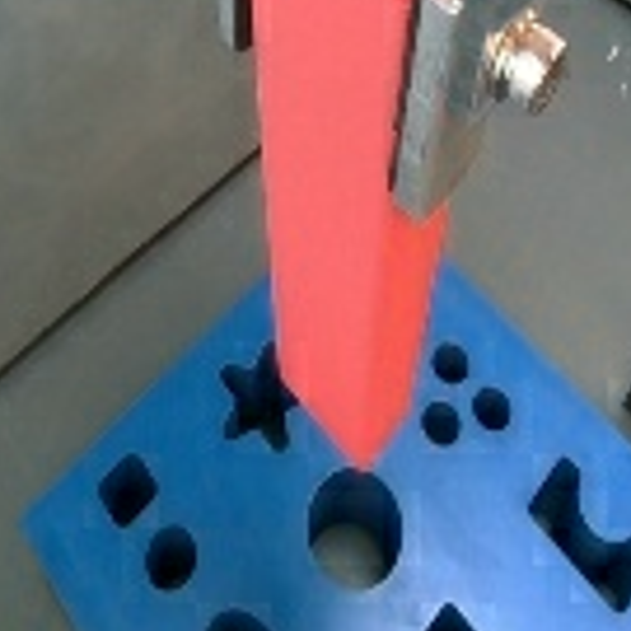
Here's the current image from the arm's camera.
point (418, 614) ↔ point (525, 423) distance (centimeters) = 8.9
blue block position in the image = (390, 591)
red bar pixel = (348, 151)
more remote of point (278, 250) and point (259, 577) = point (259, 577)
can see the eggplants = No
